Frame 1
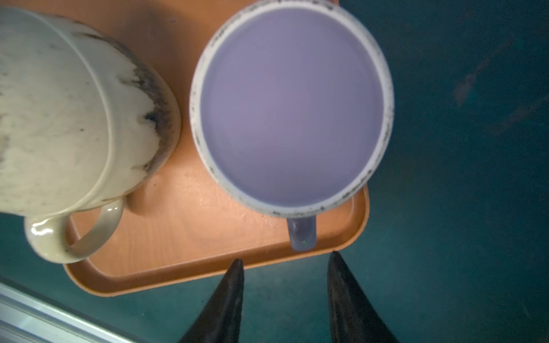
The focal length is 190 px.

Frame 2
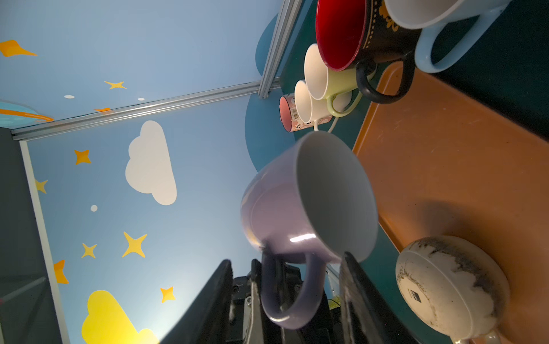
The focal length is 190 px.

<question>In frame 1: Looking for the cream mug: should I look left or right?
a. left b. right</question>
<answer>a.</answer>
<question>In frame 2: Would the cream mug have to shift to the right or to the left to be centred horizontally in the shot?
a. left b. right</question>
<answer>a.</answer>
